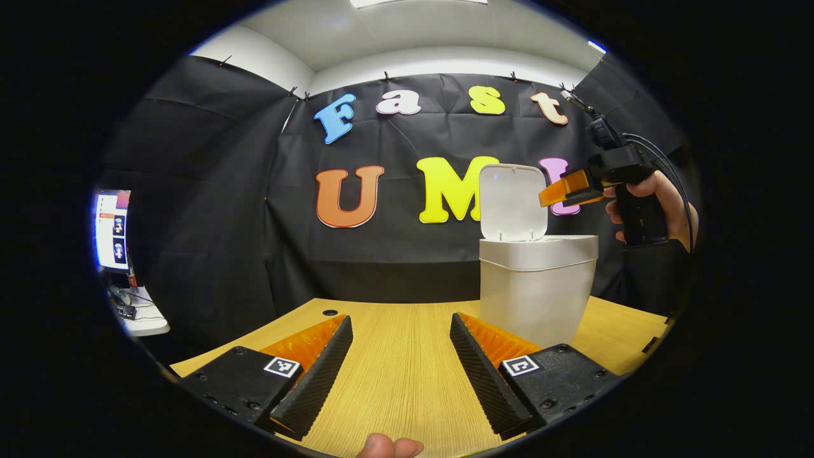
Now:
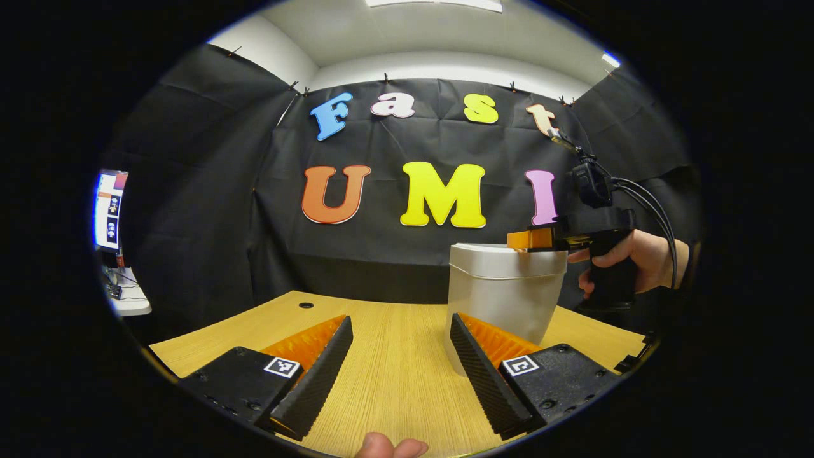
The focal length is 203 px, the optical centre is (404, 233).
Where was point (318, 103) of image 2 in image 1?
[321, 106]
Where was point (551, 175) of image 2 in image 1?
[564, 162]
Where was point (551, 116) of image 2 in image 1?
[555, 103]
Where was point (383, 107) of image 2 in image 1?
[388, 105]
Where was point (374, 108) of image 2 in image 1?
[379, 107]
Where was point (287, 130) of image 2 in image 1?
[292, 136]
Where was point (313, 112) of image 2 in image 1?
[317, 116]
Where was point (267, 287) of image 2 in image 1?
[288, 297]
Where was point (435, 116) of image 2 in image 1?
[442, 111]
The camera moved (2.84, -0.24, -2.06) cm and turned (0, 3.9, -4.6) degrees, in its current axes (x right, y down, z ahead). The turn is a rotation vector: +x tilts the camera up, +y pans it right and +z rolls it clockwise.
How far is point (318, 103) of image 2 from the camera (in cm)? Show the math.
Match in image 1: (321, 106)
Lens distortion: too large to triangulate
Estimated depth ≈ 85.2 cm
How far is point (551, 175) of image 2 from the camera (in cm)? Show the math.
Match in image 1: (564, 162)
Lens distortion: too large to triangulate
Estimated depth ≈ 74.0 cm
